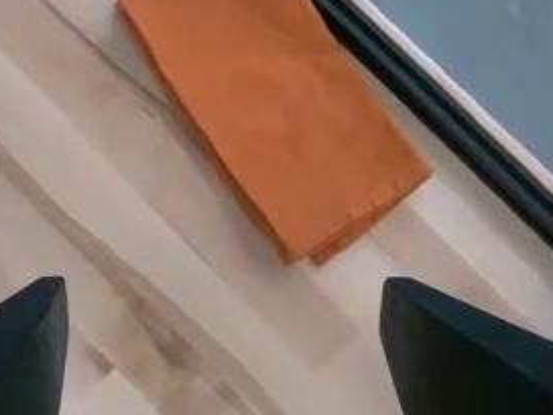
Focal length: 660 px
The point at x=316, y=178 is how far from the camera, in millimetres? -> About 455 millimetres
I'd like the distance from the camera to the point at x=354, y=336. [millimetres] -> About 454 millimetres
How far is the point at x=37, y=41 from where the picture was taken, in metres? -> About 0.445 metres
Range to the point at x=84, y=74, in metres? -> About 0.448 metres
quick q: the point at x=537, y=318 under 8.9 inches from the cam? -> No
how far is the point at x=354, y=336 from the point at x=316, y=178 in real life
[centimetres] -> About 10.9 centimetres
